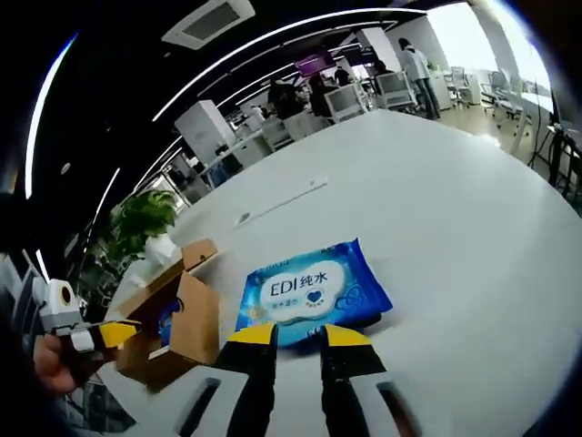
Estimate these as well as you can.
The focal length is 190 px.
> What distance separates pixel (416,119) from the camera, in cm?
Approx. 51.4 centimetres.
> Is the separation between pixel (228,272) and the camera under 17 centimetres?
No.
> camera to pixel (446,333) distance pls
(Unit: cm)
Approx. 12.8 centimetres.
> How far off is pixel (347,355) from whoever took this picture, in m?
Approx. 0.073 metres.
